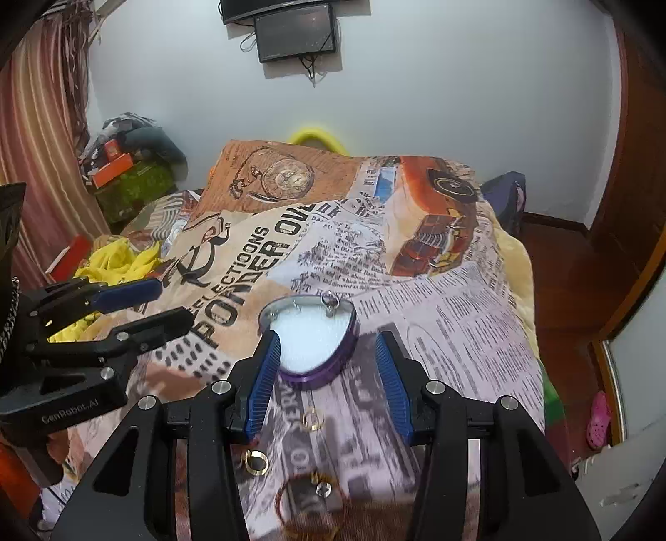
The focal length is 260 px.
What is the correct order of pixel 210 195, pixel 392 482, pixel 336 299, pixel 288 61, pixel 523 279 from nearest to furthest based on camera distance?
1. pixel 392 482
2. pixel 336 299
3. pixel 523 279
4. pixel 210 195
5. pixel 288 61

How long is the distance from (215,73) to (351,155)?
37.14 inches

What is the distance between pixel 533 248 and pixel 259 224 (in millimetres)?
1560

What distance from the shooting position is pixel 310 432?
187 mm

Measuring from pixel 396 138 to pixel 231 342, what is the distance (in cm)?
131.3

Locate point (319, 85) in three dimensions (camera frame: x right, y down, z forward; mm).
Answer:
(-27, -962, 1050)

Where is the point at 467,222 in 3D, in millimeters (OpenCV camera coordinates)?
(278, -102, 440)

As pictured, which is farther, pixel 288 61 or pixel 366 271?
pixel 288 61

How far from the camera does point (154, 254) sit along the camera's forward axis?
1.889 ft

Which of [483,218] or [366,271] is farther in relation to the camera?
[483,218]

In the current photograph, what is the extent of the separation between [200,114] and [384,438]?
170.1 cm

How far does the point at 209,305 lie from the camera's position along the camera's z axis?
11.35 inches

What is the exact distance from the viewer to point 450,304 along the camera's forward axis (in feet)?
0.883

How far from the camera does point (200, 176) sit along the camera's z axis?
1508mm

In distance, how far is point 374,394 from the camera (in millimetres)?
208

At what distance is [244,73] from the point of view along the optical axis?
1.019 m

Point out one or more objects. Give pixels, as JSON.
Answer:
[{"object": "thin bangle", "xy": [312, 506]}]

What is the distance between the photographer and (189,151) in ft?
4.518
